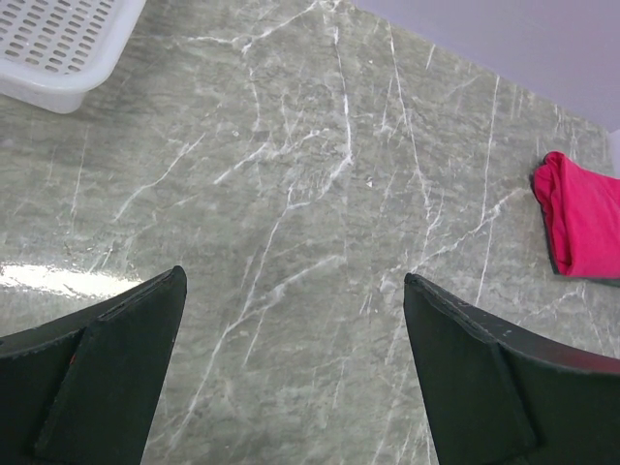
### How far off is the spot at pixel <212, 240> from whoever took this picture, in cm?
About 37.9cm

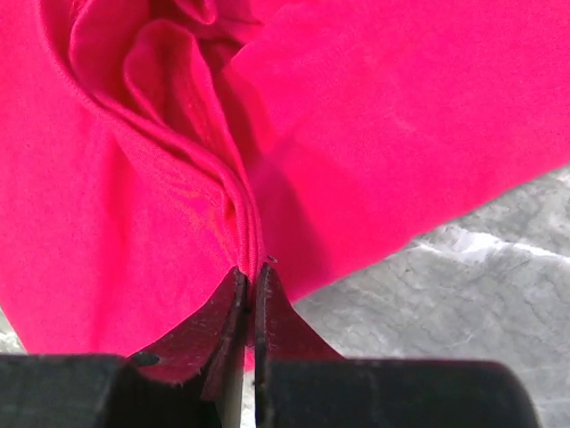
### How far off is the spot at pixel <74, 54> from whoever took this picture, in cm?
About 14.3cm

